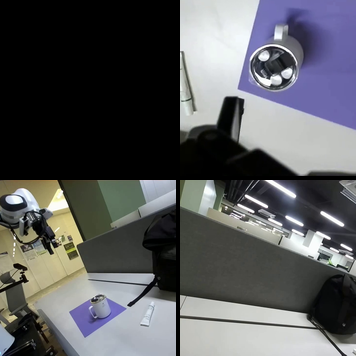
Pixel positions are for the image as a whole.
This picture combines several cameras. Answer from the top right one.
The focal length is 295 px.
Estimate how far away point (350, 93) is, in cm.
58.8
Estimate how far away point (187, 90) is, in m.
0.66
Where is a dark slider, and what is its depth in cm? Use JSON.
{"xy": [279, 63], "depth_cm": 50.3}
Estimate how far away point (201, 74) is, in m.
0.65
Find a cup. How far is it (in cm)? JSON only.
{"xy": [295, 48], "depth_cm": 52.1}
